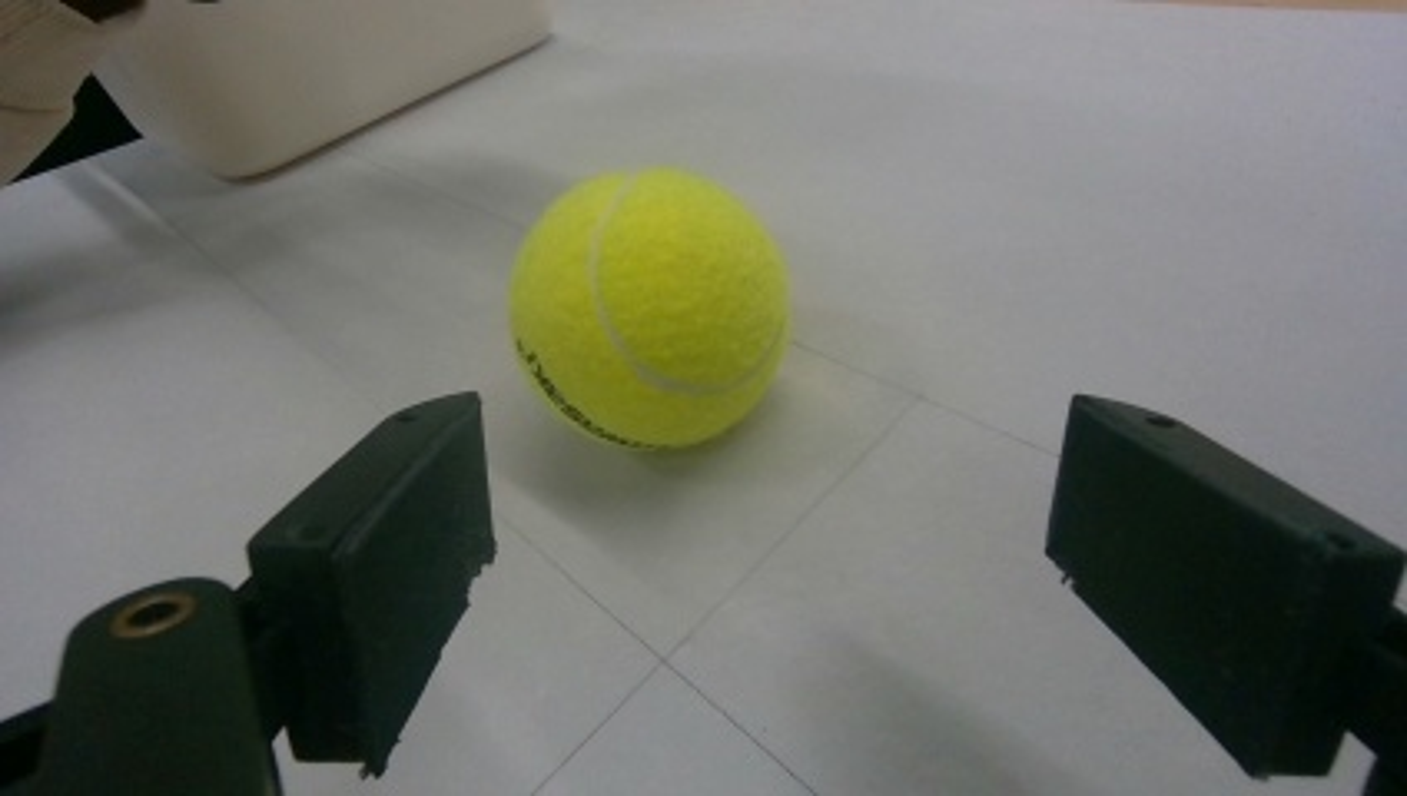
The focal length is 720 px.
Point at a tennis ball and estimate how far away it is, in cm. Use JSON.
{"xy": [648, 293], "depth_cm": 14.0}
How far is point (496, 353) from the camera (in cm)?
23.1
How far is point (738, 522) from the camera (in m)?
0.17
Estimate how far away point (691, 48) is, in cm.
42.2
